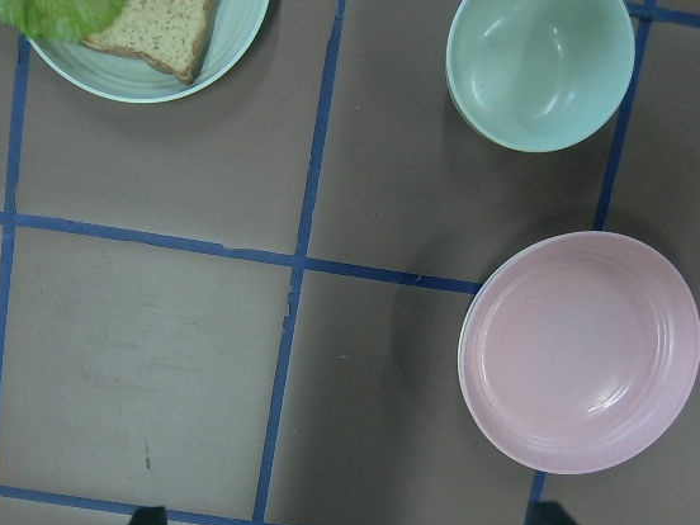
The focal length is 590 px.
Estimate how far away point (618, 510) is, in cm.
52.7
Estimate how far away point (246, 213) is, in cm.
48.6
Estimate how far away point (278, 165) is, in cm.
48.1
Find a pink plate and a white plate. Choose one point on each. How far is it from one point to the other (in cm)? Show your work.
Pink plate: pixel (580, 345), depth ≈ 50.0 cm
White plate: pixel (118, 79), depth ≈ 46.4 cm
Gap in the image plane ≈ 43.8 cm
Depth gap = 50.0 - 46.4 = 3.6 cm
Straight-line distance = sqrt(gap in the image plane^2 + depth gap^2) = sqrt(43.8^2 + 3.6^2) = 43.9 cm
